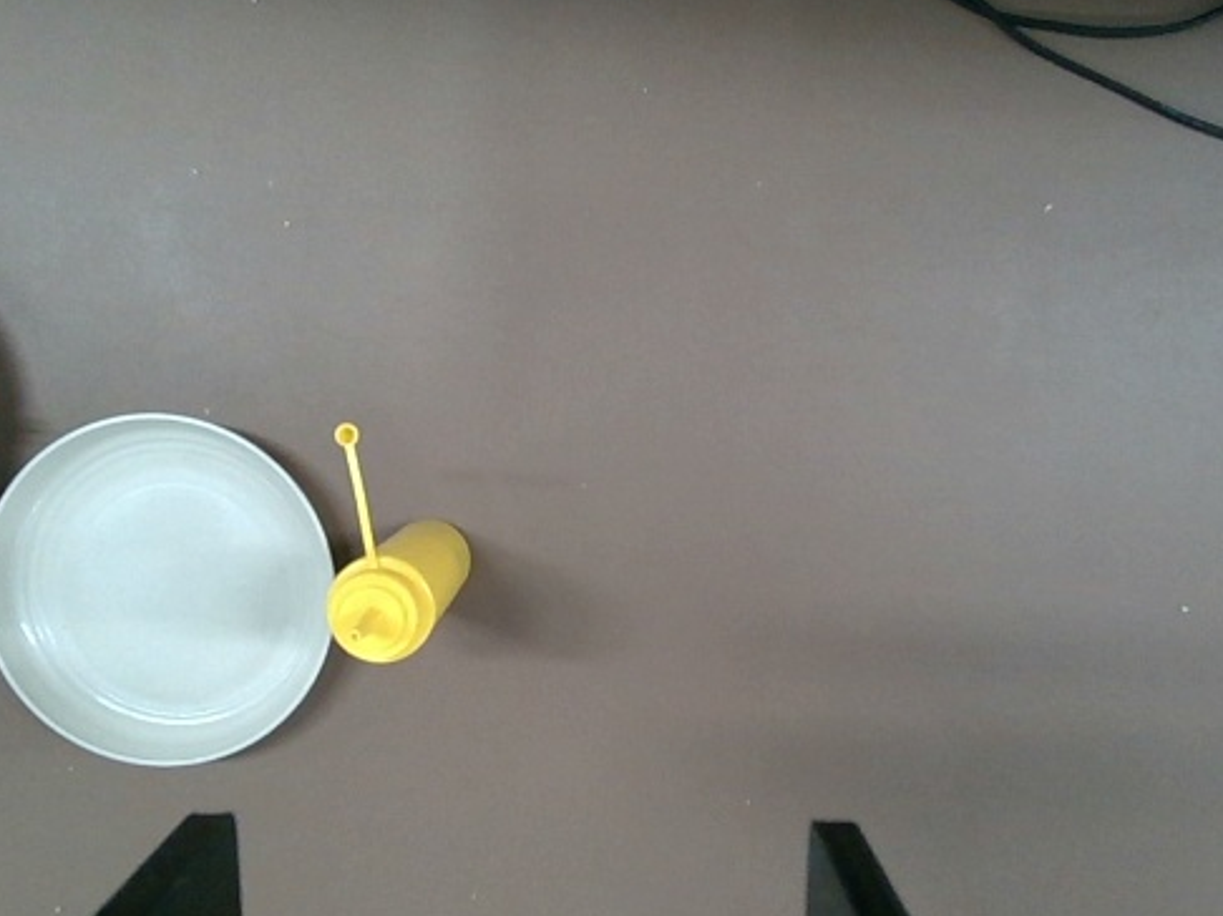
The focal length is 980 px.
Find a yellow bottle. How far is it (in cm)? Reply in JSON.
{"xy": [391, 597], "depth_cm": 41.5}
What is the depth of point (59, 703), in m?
0.550
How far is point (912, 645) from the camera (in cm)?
57.3
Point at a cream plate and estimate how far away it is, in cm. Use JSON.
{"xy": [154, 559], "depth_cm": 55.5}
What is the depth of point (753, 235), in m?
0.550
